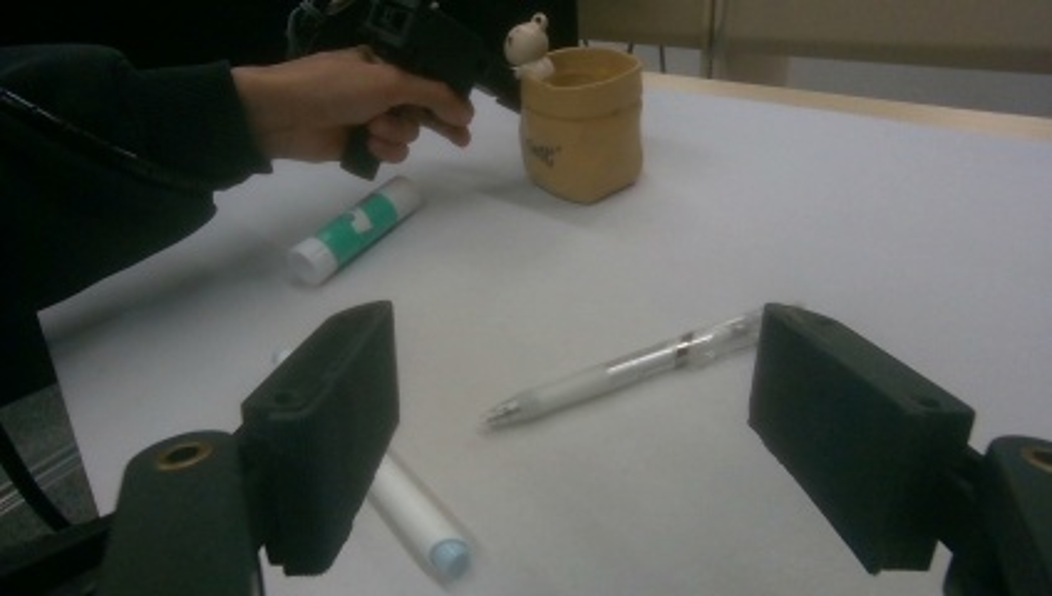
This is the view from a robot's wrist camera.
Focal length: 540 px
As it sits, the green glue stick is 21 mm tall.
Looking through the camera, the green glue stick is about 328 mm away.
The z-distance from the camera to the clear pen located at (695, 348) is 228 mm.
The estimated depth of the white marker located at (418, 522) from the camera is 182 mm.
